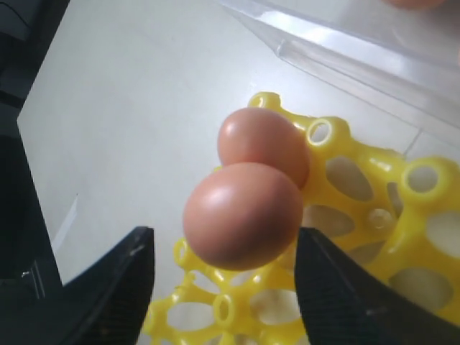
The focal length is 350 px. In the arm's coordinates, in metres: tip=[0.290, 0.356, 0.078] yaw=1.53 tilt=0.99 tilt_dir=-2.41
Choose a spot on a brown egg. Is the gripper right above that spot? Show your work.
Brown egg: pixel (243, 212)
Spot straight below the gripper: (239, 251)
Gap right in the image ≈ 0.003 m
Gap up in the image ≈ 0.014 m
Image right, in the arm's axes = (cos(yaw), sin(yaw)) = (cos(1.53), sin(1.53)) = (0.041, 0.999)
Image up, in the arm's axes = (-sin(yaw), cos(yaw)) = (-0.999, 0.041)
Move = gap right × image right + gap up × image up = 0.003 × (0.041, 0.999) + 0.014 × (-0.999, 0.041) = (-0.014, 0.004) m
Target = tip + move = (0.290, 0.356) + (-0.014, 0.004) = (0.276, 0.360) m
Distance to move = √((-0.014)² + 0.004²) = 0.015 m
Lined up (within 0.02 m)? 0.015 < 0.02, so yes
